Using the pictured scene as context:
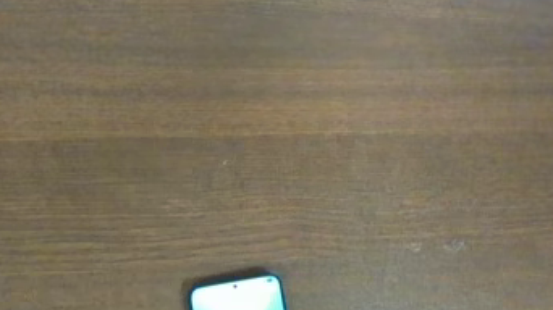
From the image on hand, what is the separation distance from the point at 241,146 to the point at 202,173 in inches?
1.64

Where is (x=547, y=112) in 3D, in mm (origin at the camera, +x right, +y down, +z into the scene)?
(259, -39, 560)

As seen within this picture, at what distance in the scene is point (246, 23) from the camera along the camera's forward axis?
0.48 metres

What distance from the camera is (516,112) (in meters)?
0.55

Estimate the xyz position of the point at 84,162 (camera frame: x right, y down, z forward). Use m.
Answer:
(-0.151, 0.005, 0.400)

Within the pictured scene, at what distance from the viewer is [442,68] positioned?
0.53 meters

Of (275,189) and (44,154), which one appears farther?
(275,189)

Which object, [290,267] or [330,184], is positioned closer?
[290,267]

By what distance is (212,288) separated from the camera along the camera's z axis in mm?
400

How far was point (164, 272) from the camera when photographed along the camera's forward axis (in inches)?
15.73

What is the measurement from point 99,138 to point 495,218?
14.23 inches

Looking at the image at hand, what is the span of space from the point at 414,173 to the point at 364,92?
0.280 feet

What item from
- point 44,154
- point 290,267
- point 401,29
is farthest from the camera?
point 401,29

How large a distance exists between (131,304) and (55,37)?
0.736ft

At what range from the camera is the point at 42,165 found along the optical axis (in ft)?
1.27

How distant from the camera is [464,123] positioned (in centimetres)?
52.6

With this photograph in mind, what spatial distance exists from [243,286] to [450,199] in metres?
0.21

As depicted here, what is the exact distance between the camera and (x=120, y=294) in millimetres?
384

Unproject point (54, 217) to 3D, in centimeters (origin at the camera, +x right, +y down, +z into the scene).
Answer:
(-17.1, 4.7, 38.2)

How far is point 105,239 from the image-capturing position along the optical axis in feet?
1.28

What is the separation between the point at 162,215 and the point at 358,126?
0.19 meters

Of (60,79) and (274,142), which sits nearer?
(60,79)

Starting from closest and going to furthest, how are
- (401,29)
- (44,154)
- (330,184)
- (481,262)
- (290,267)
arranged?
1. (44,154)
2. (290,267)
3. (330,184)
4. (481,262)
5. (401,29)
